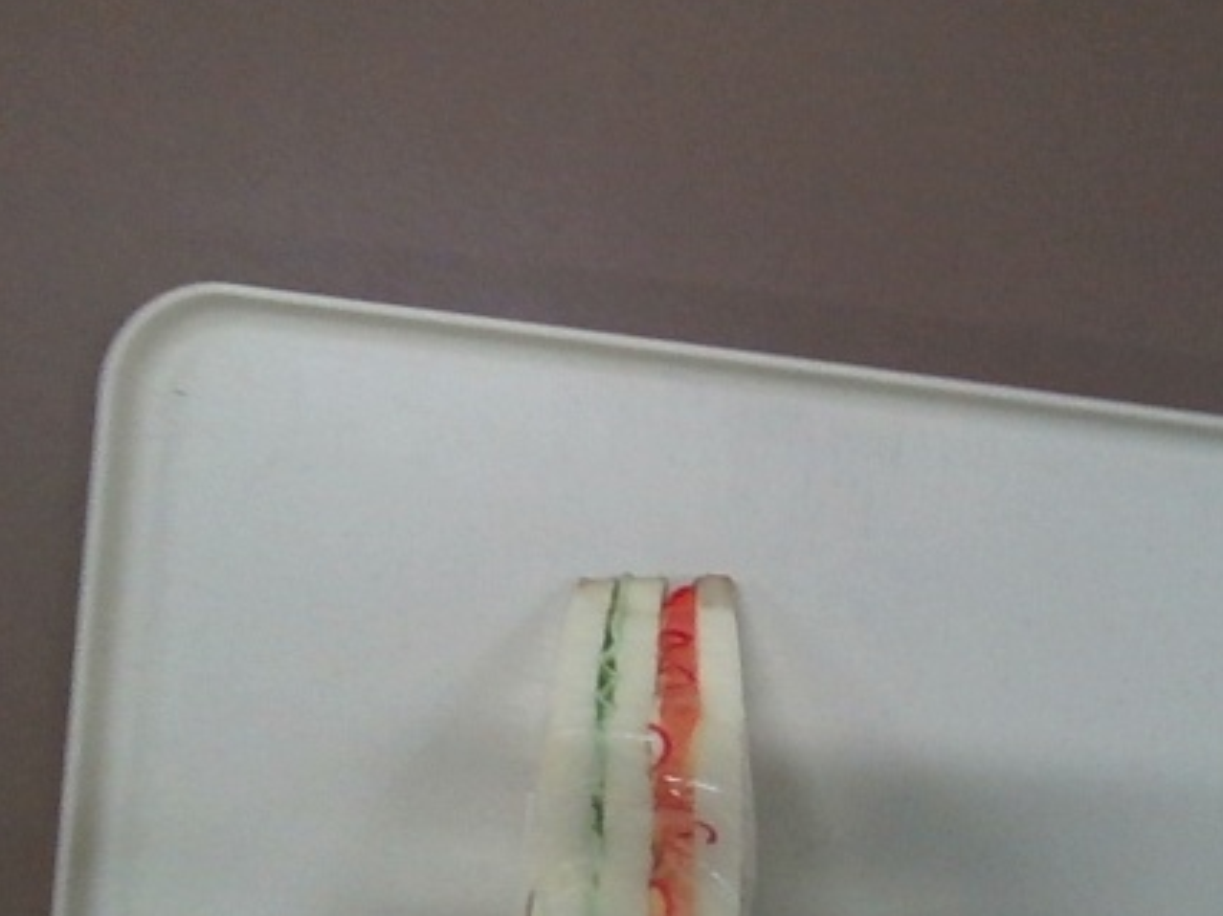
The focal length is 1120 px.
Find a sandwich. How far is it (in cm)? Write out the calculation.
Pixel: (641, 848)
Opposite edges: (523, 833), (752, 857)
Apparent size = √((752 − 523)² + (857 − 833)²) = 230 px
Actual size ≈ 5.2 cm
Distance = focal length × actual size ÷ apparent size = 1120 × 5.2 ÷ 230 = 25.3 cm
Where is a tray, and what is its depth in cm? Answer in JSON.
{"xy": [294, 549], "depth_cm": 32.6}
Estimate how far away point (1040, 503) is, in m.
0.322
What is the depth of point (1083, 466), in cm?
32.1
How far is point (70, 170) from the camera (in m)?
0.321
